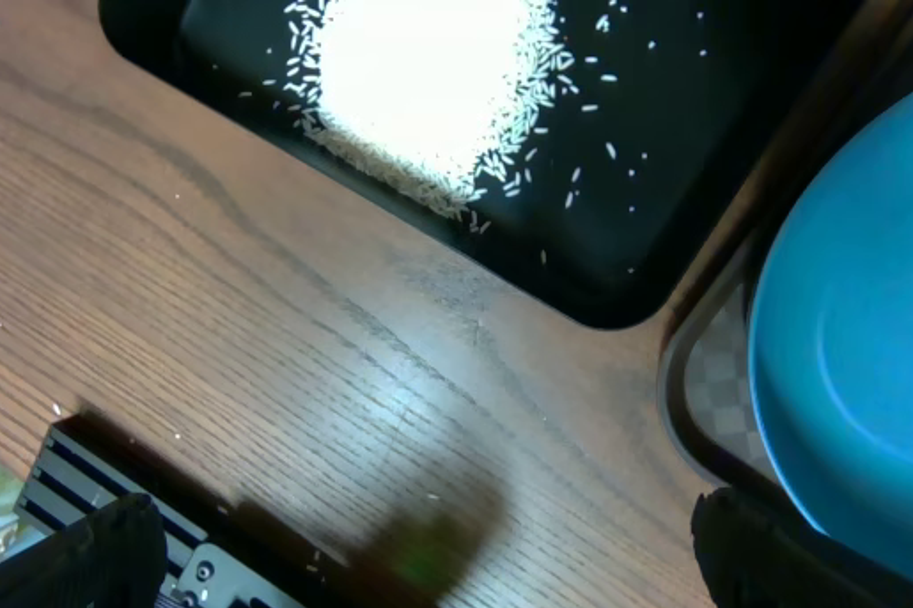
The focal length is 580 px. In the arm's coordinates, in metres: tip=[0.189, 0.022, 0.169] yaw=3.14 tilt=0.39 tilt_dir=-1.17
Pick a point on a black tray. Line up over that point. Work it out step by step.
Black tray: pixel (694, 107)
Going straight down, the gripper lands at: (485, 355)
Error right in the image ≈ 0.087 m
Error up in the image ≈ 0.110 m
Image right, in the arm's axes = (cos(yaw), sin(yaw)) = (cos(3.14), sin(3.14)) = (-1.000, 0.002)
Image up, in the arm's axes = (-sin(yaw), cos(yaw)) = (-0.002, -1.000)
Move = error right × image right + error up × image up = 0.087 × (-1.000, 0.002) + 0.110 × (-0.002, -1.000) = (-0.087, -0.110) m
Target = tip + move = (0.189, 0.022) + (-0.087, -0.110) = (0.102, -0.088) m
Distance to move = √((-0.087)² + (-0.110)²) = 0.140 m
Lined up before the move (within 0.02 m)? 0.140 ≥ 0.02, so no
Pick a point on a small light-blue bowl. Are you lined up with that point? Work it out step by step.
Small light-blue bowl: pixel (867, 364)
Going straight down, the gripper lands at: (485, 355)
Error right in the image ≈ 0.161 m
Error up in the image ≈ 0.002 m
Image right, in the arm's axes = (cos(yaw), sin(yaw)) = (cos(3.14), sin(3.14)) = (-1.000, 0.002)
Image up, in the arm's axes = (-sin(yaw), cos(yaw)) = (-0.002, -1.000)
Move = error right × image right + error up × image up = 0.161 × (-1.000, 0.002) + 0.002 × (-0.002, -1.000) = (-0.161, -0.002) m
Target = tip + move = (0.189, 0.022) + (-0.161, -0.002) = (0.028, 0.020) m
Distance to move = √((-0.161)² + (-0.002)²) = 0.161 m
Lined up (within 0.02 m)? 0.161 ≥ 0.02, so no
